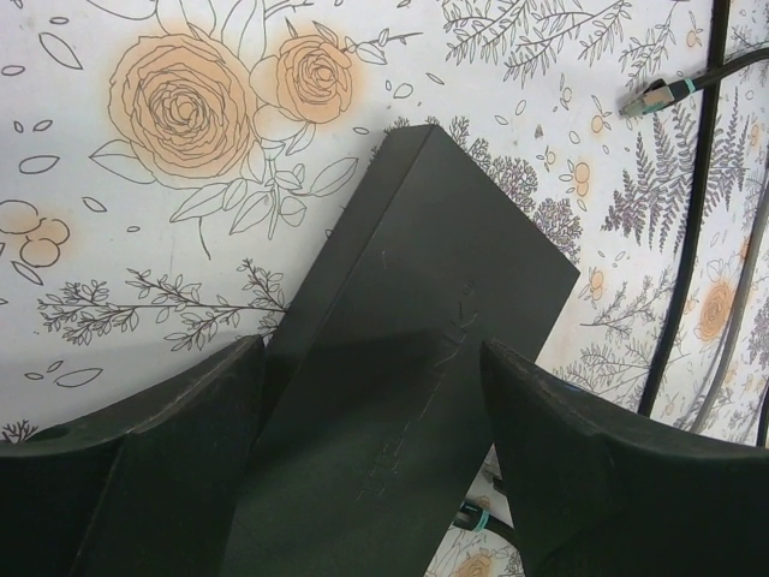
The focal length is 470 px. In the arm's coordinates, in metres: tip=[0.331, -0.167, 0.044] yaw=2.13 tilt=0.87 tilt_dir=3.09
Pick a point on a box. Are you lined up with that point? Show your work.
Box: pixel (409, 349)
Where the gripper would land, going straight down: (370, 349)
Offset right in the image ≈ 0.013 m
Offset up in the image ≈ -0.001 m
Image right, in the arm's axes = (cos(yaw), sin(yaw)) = (cos(2.13), sin(2.13)) = (-0.531, 0.848)
Image up, in the arm's axes = (-sin(yaw), cos(yaw)) = (-0.848, -0.531)
Move = offset right × image right + offset up × image up = 0.013 × (-0.531, 0.848) + (-0.001) × (-0.848, -0.531) = (-0.006, 0.012) m
Target = tip + move = (0.331, -0.167) + (-0.006, 0.012) = (0.325, -0.155) m
Length of the move = √((-0.006)² + 0.012²) = 0.013 m
Lined up (within 0.02 m)? 0.013 < 0.02, so yes
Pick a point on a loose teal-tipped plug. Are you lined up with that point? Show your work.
Loose teal-tipped plug: pixel (649, 96)
Where the gripper would land, going straight down: (370, 349)
Offset right in the image ≈ 0.162 m
Offset up in the image ≈ 0.095 m
Image right, in the arm's axes = (cos(yaw), sin(yaw)) = (cos(2.13), sin(2.13)) = (-0.531, 0.848)
Image up, in the arm's axes = (-sin(yaw), cos(yaw)) = (-0.848, -0.531)
Move = offset right × image right + offset up × image up = 0.162 × (-0.531, 0.848) + 0.095 × (-0.848, -0.531) = (-0.167, 0.087) m
Target = tip + move = (0.331, -0.167) + (-0.167, 0.087) = (0.164, -0.080) m
Length of the move = √((-0.167)² + 0.087²) = 0.188 m
Lined up (within 0.02 m)? 0.188 ≥ 0.02, so no
